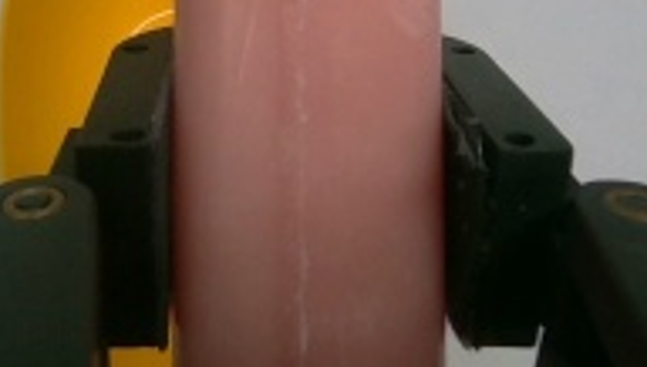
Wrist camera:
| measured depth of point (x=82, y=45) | 147 mm |
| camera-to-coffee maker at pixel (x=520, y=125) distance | No coffee maker visible |
